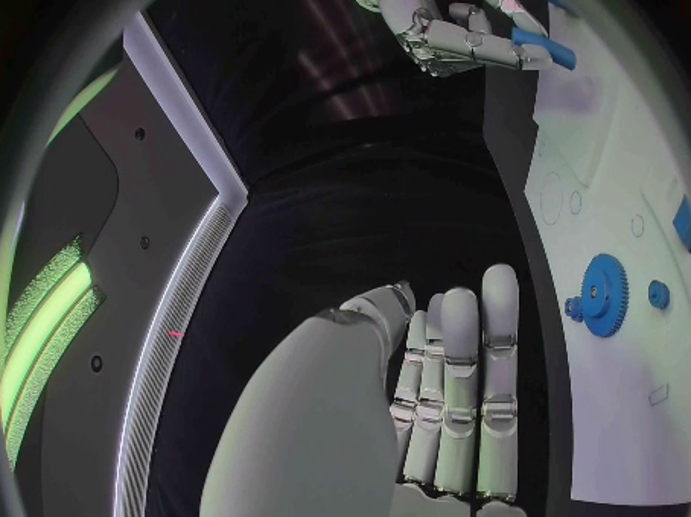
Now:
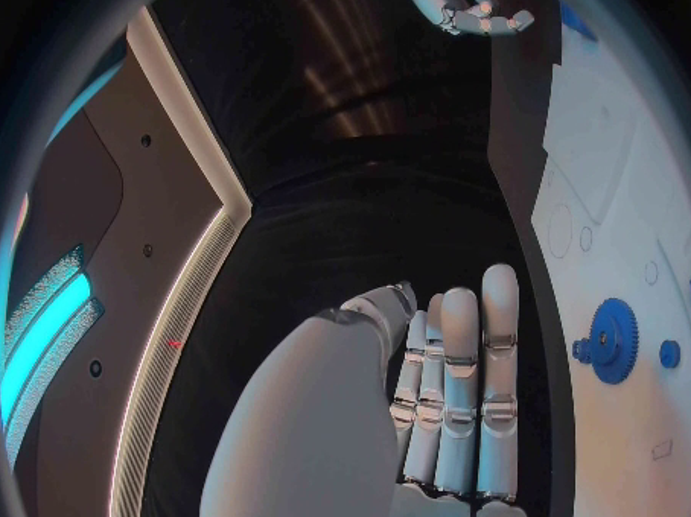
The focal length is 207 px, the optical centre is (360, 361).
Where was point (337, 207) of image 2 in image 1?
[333, 190]
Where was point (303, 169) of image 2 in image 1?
[299, 154]
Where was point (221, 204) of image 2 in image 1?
[216, 192]
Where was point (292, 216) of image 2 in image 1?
[289, 201]
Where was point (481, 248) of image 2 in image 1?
[478, 226]
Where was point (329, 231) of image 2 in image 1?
[326, 214]
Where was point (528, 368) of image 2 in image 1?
[526, 343]
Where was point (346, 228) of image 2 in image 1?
[343, 210]
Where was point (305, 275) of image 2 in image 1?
[303, 258]
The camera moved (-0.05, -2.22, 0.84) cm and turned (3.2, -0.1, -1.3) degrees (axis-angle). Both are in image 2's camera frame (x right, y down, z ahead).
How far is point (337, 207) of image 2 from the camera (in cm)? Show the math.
In image 1: (333, 190)
Lens distortion: too large to triangulate
Estimated depth ≈ 100.4 cm
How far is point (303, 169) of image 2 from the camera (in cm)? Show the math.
In image 1: (299, 154)
Lens distortion: too large to triangulate
Estimated depth ≈ 115.8 cm
